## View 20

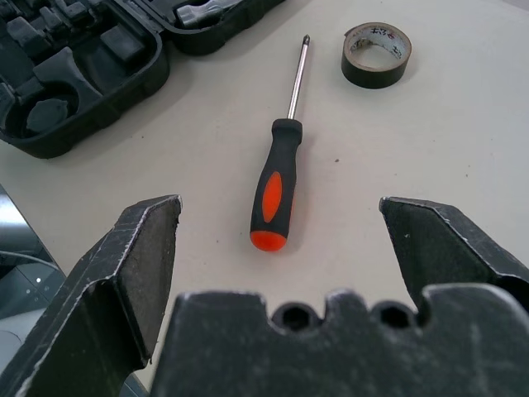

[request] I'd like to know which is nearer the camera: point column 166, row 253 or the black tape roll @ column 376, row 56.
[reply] Going with point column 166, row 253.
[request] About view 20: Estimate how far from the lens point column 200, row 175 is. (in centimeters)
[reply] Close to 23.2 cm.
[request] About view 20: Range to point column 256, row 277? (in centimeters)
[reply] Approximately 19.8 cm.
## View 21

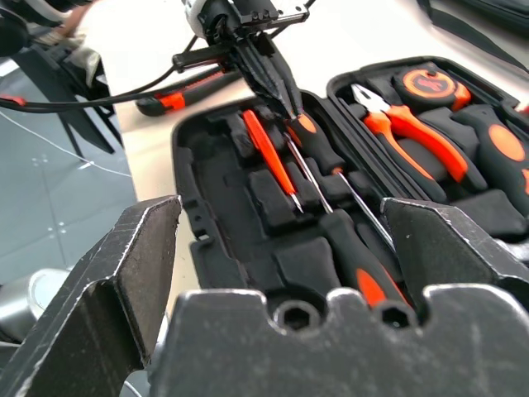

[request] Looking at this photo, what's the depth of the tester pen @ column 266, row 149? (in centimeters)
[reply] I'd estimate 26.5 cm.
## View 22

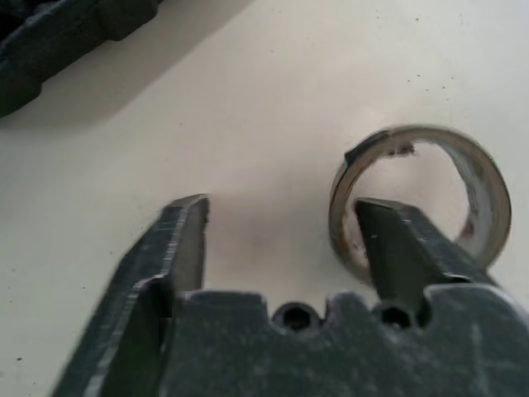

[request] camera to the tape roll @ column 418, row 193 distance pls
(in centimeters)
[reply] Somewhere near 10.5 cm.
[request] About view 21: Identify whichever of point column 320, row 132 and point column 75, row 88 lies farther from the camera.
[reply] The farther one is point column 75, row 88.
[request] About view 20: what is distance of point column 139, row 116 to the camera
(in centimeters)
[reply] I'd say 25.8 cm.
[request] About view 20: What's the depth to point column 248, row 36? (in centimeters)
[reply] Roughly 27.9 cm.
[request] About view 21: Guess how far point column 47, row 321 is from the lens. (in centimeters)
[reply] Depth: 5.2 cm.
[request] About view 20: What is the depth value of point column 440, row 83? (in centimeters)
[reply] It's roughly 23.7 cm from the lens.
